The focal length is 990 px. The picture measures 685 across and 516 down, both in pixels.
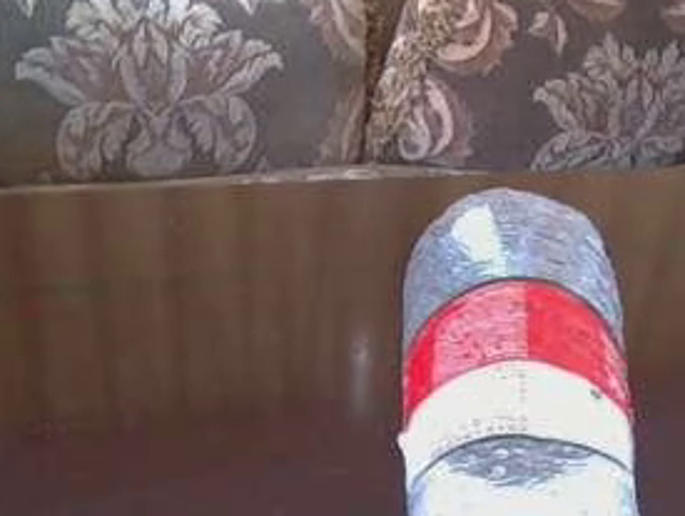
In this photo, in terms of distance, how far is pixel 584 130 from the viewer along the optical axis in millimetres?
1375

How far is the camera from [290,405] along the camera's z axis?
12.13 inches

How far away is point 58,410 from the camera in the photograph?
29.5 centimetres

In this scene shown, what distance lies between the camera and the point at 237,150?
4.375 ft

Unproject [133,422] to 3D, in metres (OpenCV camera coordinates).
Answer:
(-0.060, 0.048, 0.292)

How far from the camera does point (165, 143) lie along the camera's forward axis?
130.6 centimetres

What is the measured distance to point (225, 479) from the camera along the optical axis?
0.272 m

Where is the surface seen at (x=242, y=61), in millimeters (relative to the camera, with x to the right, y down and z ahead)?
(-124, -252, 1317)

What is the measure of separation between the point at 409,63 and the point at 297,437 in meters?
1.123

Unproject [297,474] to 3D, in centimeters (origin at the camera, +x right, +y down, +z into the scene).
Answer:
(-1.2, 6.1, 27.5)

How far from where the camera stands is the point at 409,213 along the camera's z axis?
0.410m

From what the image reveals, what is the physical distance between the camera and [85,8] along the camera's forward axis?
50.16 inches

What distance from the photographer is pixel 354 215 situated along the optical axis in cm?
40.8

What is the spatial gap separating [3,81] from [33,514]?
3.490 feet
